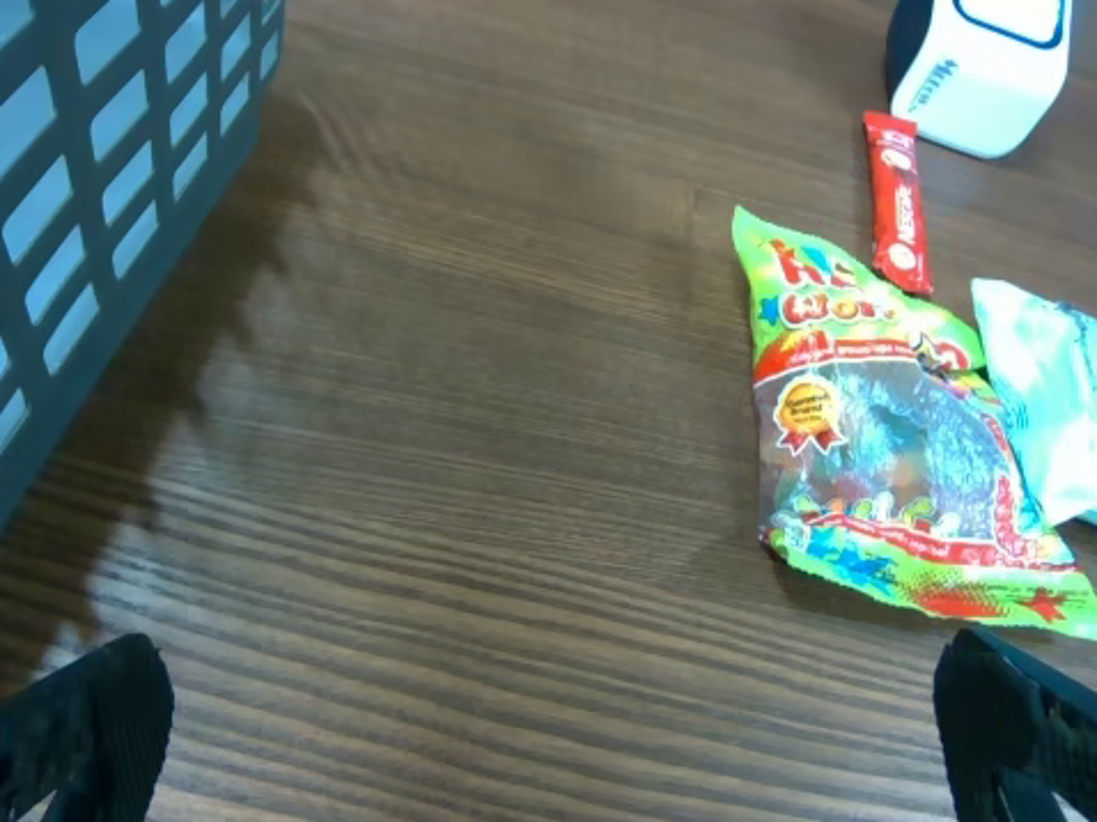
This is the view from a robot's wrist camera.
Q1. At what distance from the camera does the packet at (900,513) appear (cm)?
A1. From the lens, the packet at (900,513) is about 27 centimeters away.

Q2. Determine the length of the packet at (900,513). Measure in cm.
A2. Tip to tip, the packet at (900,513) measures about 18 centimeters.

